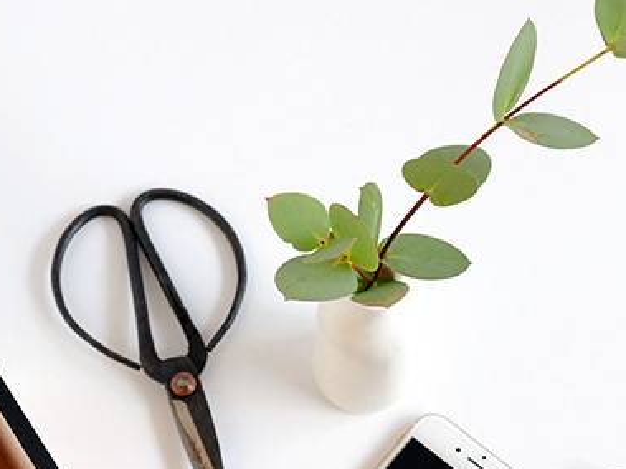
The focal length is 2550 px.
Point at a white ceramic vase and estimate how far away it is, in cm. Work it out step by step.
Position in the image: (357, 355)
Edge pixels: (342, 299), (372, 408)
Apparent span = √((372 - 342)² + (408 - 299)²) = 113 px
True span ≈ 4.8 cm
Distance from the camera = focal length · true span / apparent span = 2550 · 4.8 / 113 = 108.3 cm
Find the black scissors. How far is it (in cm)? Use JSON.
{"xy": [151, 360], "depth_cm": 112.5}
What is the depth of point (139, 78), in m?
1.171
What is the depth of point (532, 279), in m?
1.161
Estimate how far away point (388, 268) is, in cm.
102.6
